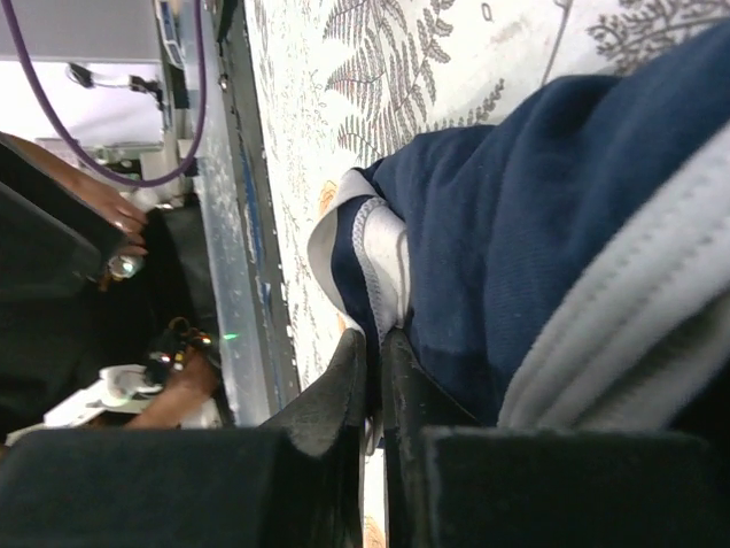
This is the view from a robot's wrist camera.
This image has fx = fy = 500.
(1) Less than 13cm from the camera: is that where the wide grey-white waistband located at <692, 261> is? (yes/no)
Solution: Yes.
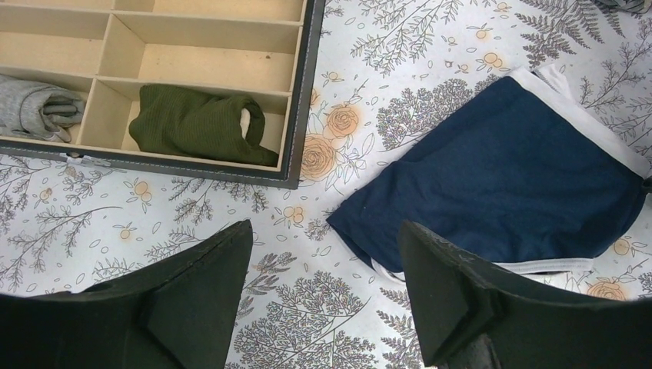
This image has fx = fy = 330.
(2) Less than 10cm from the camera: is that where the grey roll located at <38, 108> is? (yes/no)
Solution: No.
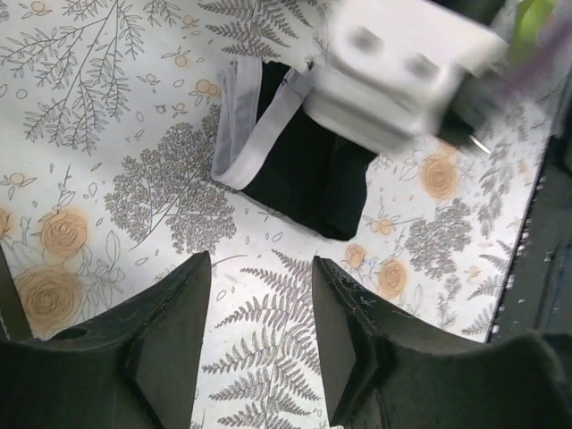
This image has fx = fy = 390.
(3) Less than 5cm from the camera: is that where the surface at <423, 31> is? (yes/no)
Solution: No.
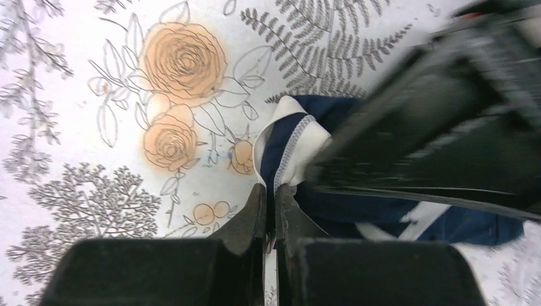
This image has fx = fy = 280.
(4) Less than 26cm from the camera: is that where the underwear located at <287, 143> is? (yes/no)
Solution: Yes.
